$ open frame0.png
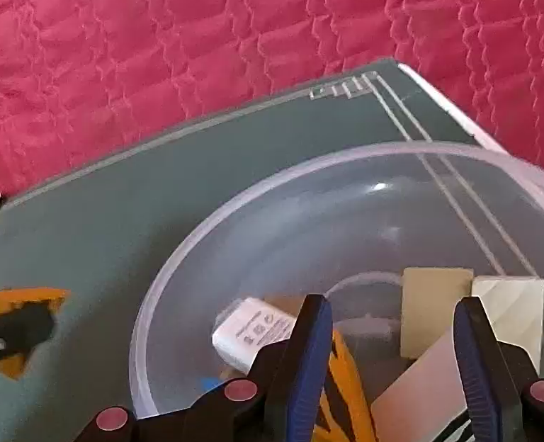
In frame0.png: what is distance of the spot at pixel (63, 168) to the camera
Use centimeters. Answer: ~61.5 cm
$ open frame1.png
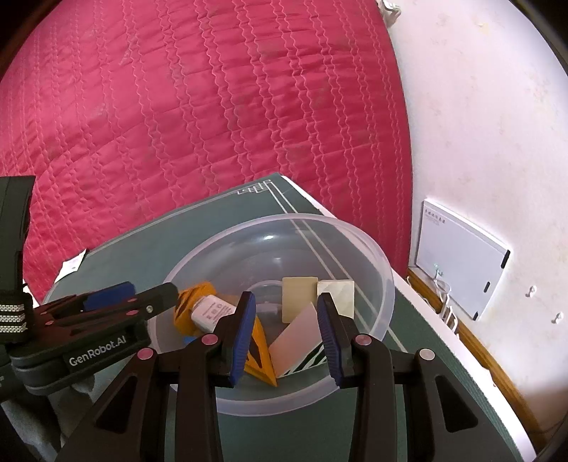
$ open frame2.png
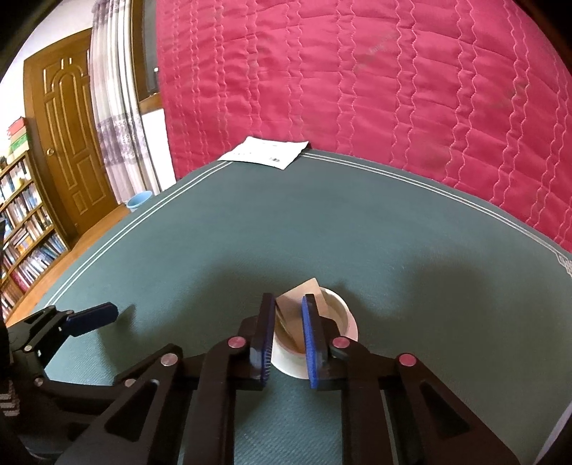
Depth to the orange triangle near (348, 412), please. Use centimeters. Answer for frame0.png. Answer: ~14.1 cm
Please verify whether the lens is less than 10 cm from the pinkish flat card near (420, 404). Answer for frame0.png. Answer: no
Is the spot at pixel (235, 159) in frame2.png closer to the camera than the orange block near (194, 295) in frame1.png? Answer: no
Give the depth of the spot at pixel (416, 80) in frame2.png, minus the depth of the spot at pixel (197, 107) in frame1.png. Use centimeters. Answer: -21.2 cm
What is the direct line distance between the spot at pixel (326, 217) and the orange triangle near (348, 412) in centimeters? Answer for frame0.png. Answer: ~15.0 cm
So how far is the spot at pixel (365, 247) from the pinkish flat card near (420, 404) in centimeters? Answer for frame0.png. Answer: ~12.1 cm
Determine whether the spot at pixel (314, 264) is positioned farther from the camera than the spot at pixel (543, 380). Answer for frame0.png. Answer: yes
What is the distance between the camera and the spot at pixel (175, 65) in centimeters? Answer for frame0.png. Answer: ~55.2 cm
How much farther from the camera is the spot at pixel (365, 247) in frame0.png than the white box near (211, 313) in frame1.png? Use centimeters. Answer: 8.8 cm
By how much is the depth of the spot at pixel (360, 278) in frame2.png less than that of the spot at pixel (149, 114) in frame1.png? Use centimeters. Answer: 22.7 cm
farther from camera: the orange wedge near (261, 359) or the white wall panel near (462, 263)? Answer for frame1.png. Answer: the white wall panel
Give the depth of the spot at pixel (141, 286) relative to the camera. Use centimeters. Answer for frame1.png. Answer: ~27.9 cm
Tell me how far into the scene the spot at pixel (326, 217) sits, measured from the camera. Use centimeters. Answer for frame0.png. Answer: ~27.4 cm
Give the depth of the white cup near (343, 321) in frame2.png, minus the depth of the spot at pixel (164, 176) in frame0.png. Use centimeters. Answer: -32.6 cm
